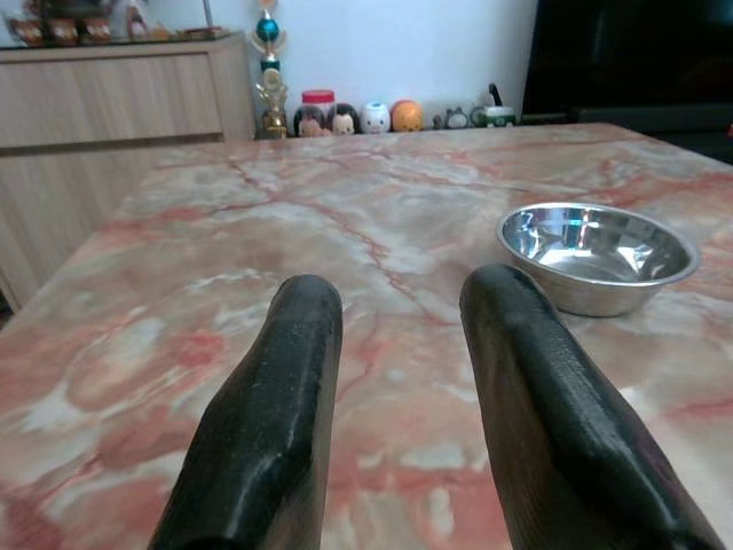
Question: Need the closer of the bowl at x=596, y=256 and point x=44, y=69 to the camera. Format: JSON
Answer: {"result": "bowl at x=596, y=256"}

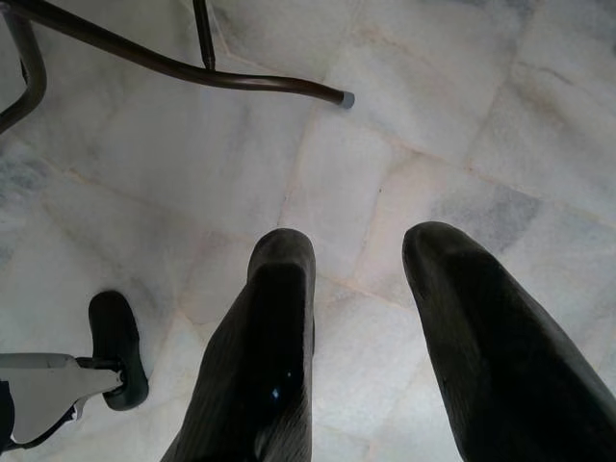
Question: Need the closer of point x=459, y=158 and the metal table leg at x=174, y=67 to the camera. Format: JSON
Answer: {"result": "metal table leg at x=174, y=67"}

